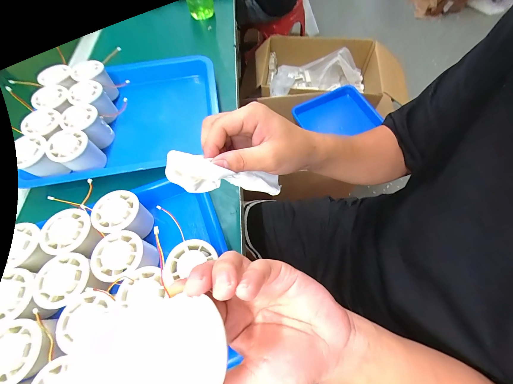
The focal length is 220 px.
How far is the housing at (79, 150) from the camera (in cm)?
34.2
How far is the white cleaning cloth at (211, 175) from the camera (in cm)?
21.9
